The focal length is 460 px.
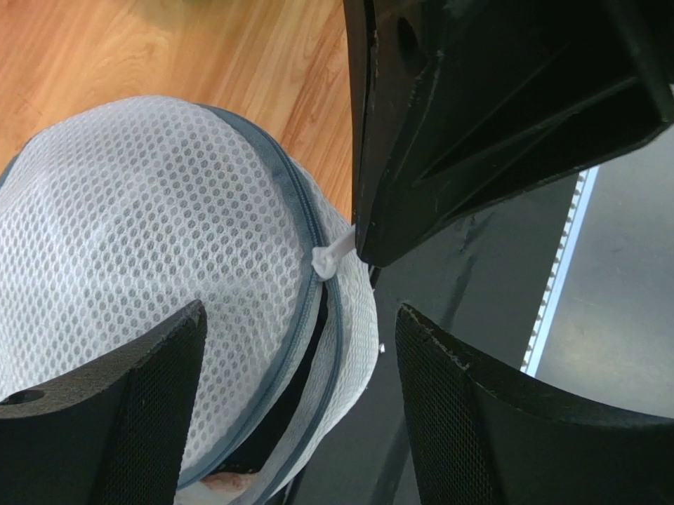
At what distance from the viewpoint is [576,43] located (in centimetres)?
9.1

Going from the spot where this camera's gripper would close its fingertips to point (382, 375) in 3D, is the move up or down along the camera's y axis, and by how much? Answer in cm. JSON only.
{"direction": "down", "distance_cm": 6.1}

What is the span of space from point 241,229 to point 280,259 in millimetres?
17

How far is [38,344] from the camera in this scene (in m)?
0.15

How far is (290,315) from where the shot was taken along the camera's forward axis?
5.73 inches

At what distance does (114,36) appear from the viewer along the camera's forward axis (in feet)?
0.94

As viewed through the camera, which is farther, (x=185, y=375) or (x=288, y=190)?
(x=288, y=190)

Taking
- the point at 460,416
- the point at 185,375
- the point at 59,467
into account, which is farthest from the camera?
the point at 185,375

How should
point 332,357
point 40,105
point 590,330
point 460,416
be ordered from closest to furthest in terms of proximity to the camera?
point 460,416 < point 332,357 < point 40,105 < point 590,330

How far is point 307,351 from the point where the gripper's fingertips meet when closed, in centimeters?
1.3

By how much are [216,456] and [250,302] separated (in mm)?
50

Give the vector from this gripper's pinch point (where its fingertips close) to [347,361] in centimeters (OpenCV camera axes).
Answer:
(1.6, 1.7, 0.6)

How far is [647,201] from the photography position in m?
0.36

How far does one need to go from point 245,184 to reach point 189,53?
19.0 cm

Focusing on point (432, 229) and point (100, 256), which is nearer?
point (432, 229)

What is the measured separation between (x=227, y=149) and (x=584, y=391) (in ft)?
0.99

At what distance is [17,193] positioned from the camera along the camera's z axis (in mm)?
163

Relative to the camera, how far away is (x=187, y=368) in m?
0.12

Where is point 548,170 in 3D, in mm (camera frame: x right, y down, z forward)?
(52, -20, 116)

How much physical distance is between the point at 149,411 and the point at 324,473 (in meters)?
0.23

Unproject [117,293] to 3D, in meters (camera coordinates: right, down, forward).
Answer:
(-0.075, 0.014, 0.150)

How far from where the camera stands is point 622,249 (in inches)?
13.81

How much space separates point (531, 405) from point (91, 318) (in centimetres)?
13.9

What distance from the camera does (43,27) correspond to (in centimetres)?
27.7

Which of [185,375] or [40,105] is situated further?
[40,105]

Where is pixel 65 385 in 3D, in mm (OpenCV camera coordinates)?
(-49, 24, 77)

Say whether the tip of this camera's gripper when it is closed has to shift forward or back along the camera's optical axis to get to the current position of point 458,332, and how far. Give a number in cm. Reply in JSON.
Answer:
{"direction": "forward", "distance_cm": 16.6}
